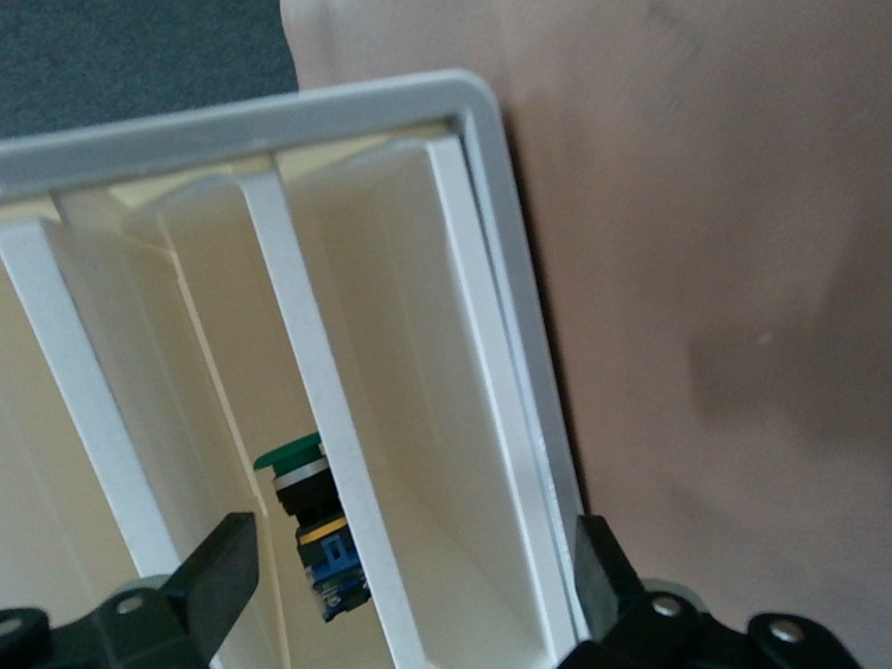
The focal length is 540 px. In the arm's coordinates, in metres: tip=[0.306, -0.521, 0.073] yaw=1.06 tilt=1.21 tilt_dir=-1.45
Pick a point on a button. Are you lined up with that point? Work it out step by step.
Button: pixel (310, 519)
Going straight down, the gripper lands at: (628, 451)
Gap right in the image ≈ -0.067 m
Gap up in the image ≈ -0.062 m
Image right, in the arm's axes = (cos(yaw), sin(yaw)) = (cos(1.06), sin(1.06)) = (0.489, 0.872)
Image up, in the arm's axes = (-sin(yaw), cos(yaw)) = (-0.872, 0.489)
Move = gap right × image right + gap up × image up = -0.067 × (0.489, 0.872) + (-0.062) × (-0.872, 0.489) = (0.021, -0.089) m
Goal = tip + move = (0.306, -0.521) + (0.021, -0.089) = (0.327, -0.610) m
Distance to move = √(0.021² + (-0.089)²) = 0.091 m
Lined up (within 0.02 m)? 0.091 ≥ 0.02, so no
